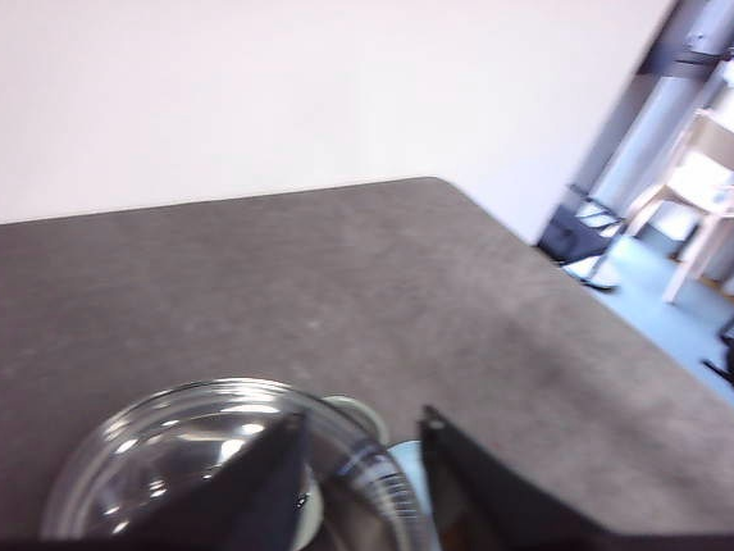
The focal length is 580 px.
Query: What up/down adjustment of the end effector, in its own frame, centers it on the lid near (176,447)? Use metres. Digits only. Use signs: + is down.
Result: 0.156
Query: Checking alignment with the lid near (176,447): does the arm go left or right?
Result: left
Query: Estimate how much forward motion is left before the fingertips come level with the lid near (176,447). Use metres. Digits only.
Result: 0.224
